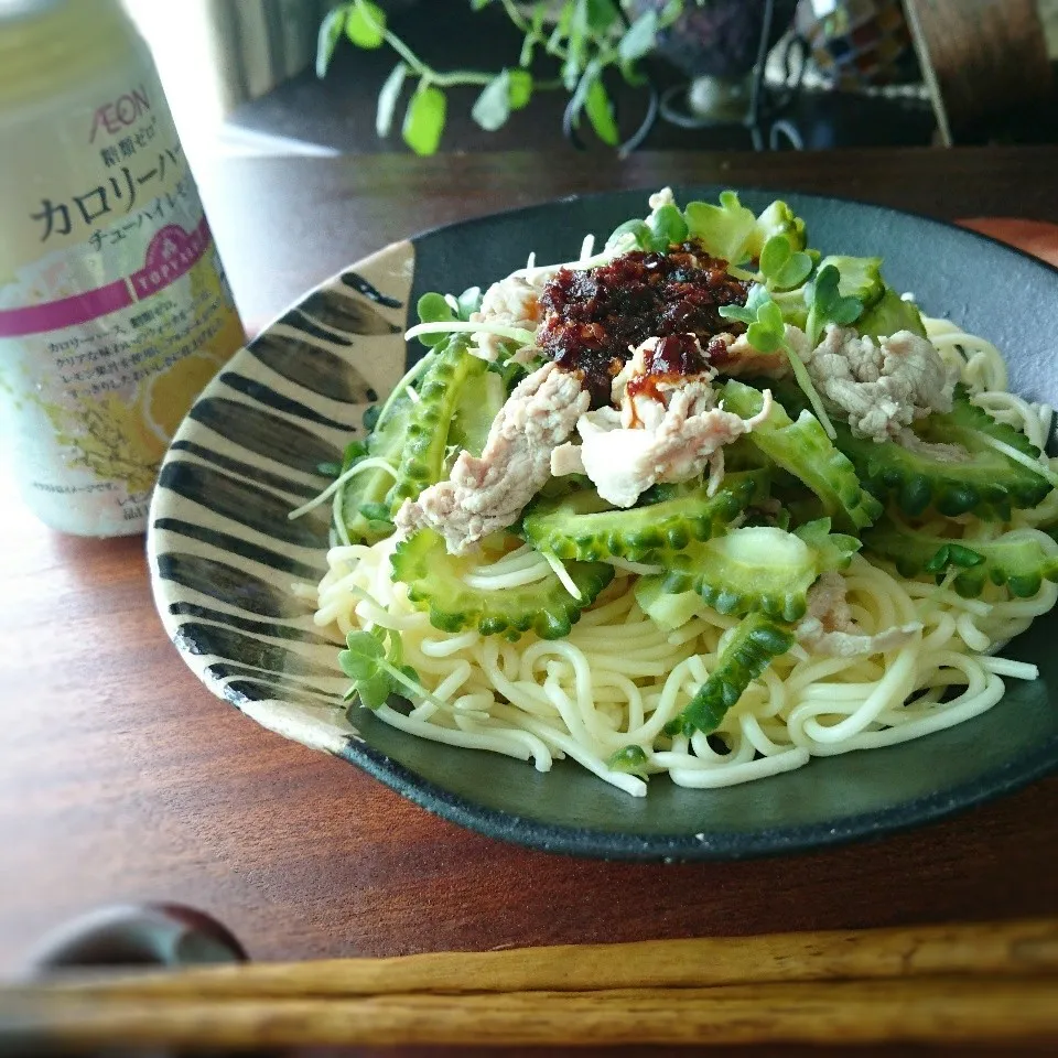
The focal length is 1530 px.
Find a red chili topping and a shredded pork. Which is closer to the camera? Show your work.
Red chili topping: at (634, 310), depth ≈ 38.3 cm
Shredded pork: at (655, 433), depth ≈ 34.8 cm
Depths: 34.8 < 38.3
Closer to the camera: shredded pork
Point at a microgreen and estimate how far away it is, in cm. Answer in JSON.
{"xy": [775, 339], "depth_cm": 36.1}
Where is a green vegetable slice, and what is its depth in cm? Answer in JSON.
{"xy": [637, 524], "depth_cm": 34.8}
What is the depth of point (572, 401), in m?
0.368
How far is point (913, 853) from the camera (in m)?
0.340
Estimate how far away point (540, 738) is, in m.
0.367
